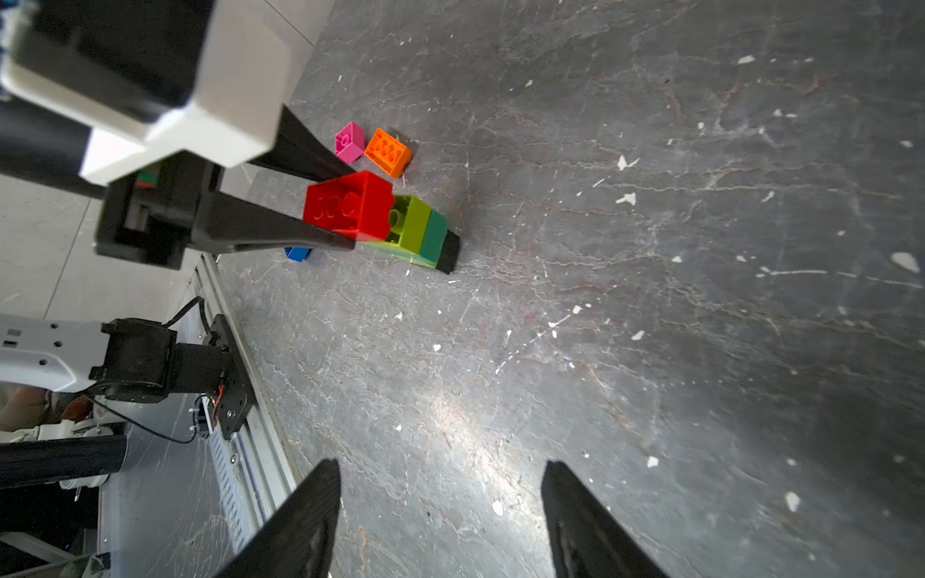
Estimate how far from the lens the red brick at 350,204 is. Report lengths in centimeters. 18.5 cm.
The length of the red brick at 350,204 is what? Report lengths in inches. 2.1 in.
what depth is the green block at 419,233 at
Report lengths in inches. 8.7 in.
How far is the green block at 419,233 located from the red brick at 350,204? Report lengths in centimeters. 5.1 cm.
